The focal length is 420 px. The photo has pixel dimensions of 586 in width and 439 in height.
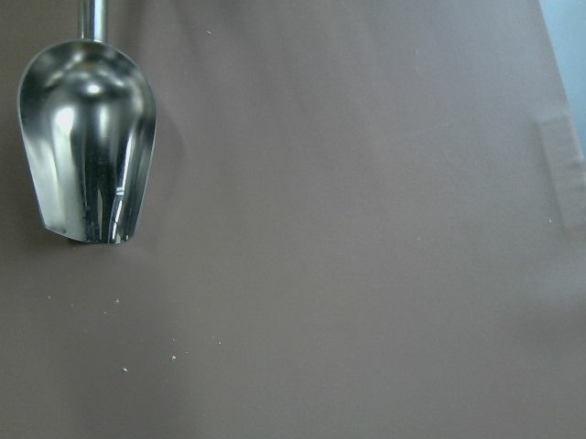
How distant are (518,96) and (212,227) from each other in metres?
0.28

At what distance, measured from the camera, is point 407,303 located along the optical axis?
0.35m

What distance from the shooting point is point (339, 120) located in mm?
347

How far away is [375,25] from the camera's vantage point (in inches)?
13.70

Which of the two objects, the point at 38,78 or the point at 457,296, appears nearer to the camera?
the point at 38,78

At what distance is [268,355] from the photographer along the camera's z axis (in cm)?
34.6

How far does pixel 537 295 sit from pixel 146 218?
331 millimetres

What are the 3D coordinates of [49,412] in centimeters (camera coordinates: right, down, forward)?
(-19.5, 15.5, 33.7)

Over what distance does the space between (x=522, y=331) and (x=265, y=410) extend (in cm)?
22.4

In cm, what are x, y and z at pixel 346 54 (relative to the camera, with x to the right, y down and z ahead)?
(4.3, -13.4, 34.7)

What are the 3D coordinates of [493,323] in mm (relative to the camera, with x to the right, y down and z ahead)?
(168, 88, 355)

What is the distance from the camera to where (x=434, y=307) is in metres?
0.35

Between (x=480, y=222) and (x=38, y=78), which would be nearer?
(x=38, y=78)

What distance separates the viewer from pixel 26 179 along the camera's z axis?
33.5cm

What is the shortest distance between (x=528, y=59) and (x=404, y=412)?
0.31 meters

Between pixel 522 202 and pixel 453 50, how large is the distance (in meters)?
0.14

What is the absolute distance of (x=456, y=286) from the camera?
354 millimetres

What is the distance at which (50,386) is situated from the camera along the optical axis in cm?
33.7

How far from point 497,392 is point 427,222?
156mm

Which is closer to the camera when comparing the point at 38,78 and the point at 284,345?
the point at 38,78

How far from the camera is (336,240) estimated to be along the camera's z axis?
348 millimetres
